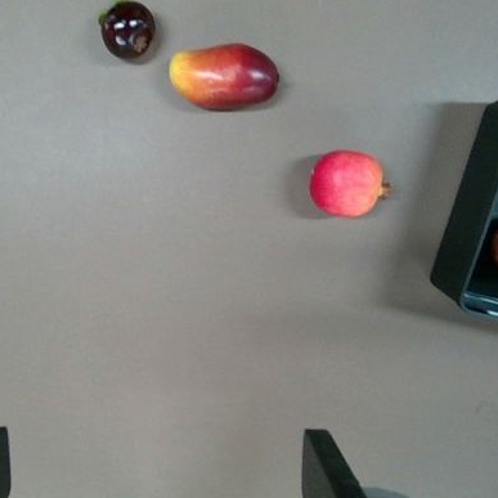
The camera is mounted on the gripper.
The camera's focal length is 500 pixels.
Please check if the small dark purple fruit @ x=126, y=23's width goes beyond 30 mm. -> Yep.
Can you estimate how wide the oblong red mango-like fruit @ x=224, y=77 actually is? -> 67 mm.
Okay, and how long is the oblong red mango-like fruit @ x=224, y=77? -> 114 mm.
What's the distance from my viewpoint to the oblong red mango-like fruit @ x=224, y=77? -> 535 mm.
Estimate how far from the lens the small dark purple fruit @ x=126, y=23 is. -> 540 mm.
